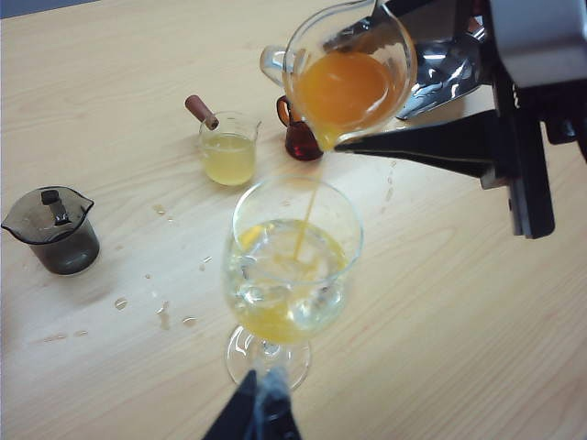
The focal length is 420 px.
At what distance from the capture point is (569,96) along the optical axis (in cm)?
17.6

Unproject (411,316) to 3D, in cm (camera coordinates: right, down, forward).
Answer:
(10.6, 9.2, 40.3)

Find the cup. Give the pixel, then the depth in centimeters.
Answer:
(348, 38), 20.4 centimeters

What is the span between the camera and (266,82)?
57.4cm

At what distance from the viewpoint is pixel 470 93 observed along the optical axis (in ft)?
1.872

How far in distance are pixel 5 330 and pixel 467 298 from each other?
0.420 metres

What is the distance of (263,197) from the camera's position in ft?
1.513

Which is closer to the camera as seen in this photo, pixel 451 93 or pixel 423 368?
pixel 423 368

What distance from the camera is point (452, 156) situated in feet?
0.650

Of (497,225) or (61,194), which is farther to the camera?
(497,225)

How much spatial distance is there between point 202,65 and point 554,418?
1.862 ft

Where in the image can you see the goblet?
(293,266)

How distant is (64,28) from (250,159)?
0.361m

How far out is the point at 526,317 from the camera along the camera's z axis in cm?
42.0

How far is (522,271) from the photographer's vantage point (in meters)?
0.451

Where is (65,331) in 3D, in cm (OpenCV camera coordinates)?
(-19.8, 9.3, 35.1)

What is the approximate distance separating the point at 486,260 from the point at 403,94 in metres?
0.320

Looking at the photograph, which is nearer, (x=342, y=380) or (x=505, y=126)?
(x=505, y=126)

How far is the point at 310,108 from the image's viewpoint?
8.06 inches
